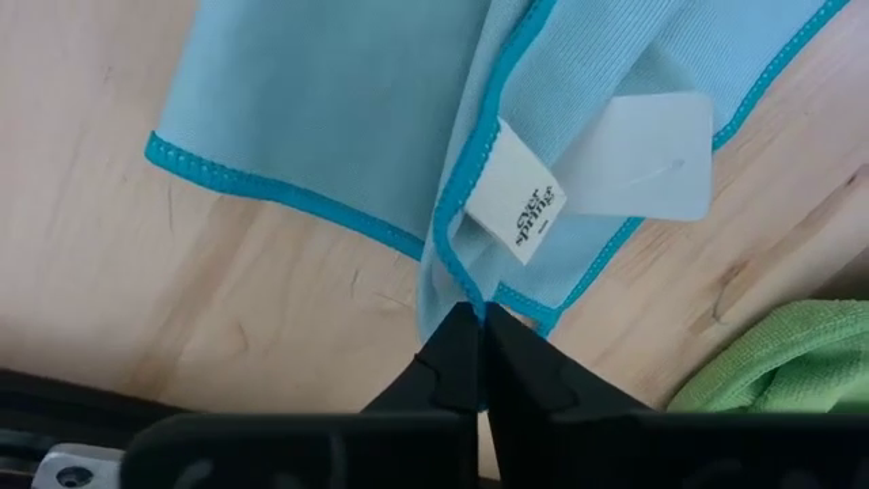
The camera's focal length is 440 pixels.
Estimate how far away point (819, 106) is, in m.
0.15
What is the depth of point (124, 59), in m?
0.10
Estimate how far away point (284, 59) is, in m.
0.10
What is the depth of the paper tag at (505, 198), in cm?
11.3
